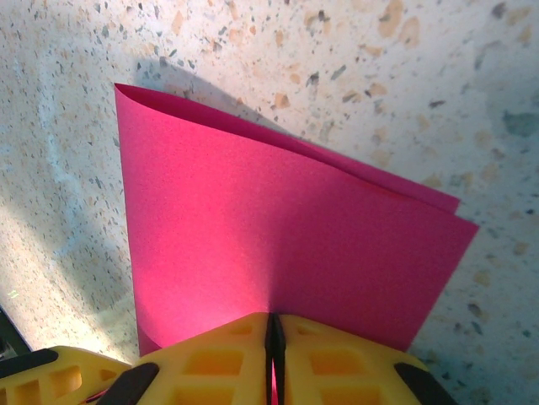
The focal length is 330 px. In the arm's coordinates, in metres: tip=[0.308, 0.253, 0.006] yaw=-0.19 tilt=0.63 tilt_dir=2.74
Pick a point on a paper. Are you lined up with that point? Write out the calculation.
Paper: pixel (251, 219)
Going straight down, the gripper lands at: (277, 327)
Gap right in the image ≈ -0.006 m
Gap up in the image ≈ 0.032 m
Image right, in the arm's axes = (cos(yaw), sin(yaw)) = (cos(-0.19), sin(-0.19)) = (0.982, -0.189)
Image up, in the arm's axes = (-sin(yaw), cos(yaw)) = (0.189, 0.982)
Move = gap right × image right + gap up × image up = -0.006 × (0.982, -0.189) + 0.032 × (0.189, 0.982) = (0.000, 0.033) m
Target = tip + move = (0.308, 0.253) + (0.000, 0.033) = (0.308, 0.286) m
Length of the move = √(0.000² + 0.033²) = 0.033 m
Lined up (within 0.02 m)? 0.033 ≥ 0.02, so no
